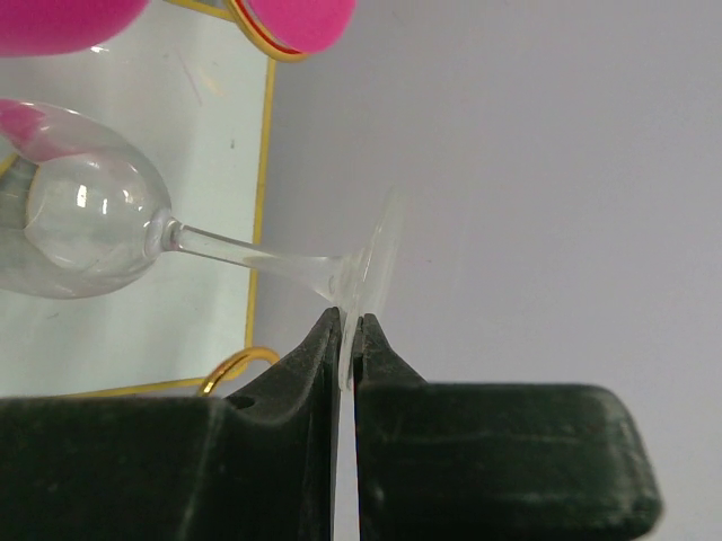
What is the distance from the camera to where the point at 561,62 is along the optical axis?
34.8 cm

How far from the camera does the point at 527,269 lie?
13.56 inches

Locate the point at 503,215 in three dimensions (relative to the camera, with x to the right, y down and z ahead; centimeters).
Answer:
(10.7, -4.1, 35.4)

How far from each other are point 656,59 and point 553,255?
6.39 inches

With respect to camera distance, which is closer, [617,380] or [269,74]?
[617,380]

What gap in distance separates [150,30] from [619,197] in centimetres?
35.4

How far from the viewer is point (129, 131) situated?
30.8 cm

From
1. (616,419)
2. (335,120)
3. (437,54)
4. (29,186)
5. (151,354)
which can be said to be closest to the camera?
(616,419)

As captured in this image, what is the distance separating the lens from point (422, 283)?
14.69 inches

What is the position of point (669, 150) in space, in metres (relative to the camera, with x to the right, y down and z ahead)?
(0.217, -0.085, 0.318)

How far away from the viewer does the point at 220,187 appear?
0.352 m

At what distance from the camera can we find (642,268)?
1.041ft

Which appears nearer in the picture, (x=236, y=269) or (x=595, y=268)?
(x=595, y=268)

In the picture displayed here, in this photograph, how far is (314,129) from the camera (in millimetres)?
421

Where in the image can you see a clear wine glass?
(79, 215)

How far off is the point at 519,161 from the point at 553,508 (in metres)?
0.356

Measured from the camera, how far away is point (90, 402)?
3.3 cm

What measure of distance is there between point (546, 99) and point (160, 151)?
29.8 cm
